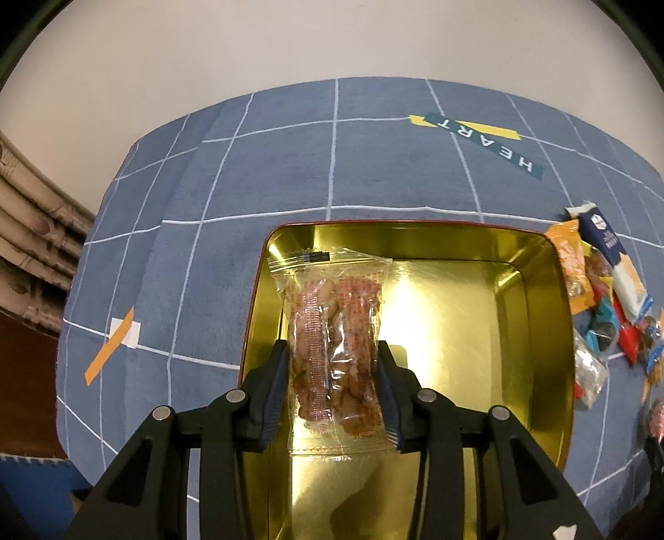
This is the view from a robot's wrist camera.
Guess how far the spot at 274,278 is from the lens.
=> 14.6 centimeters
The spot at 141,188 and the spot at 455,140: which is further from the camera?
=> the spot at 141,188
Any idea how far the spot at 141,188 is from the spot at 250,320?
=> 31.1 centimeters
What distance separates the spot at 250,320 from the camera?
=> 12.3 centimeters
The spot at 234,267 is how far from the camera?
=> 19.6 centimeters
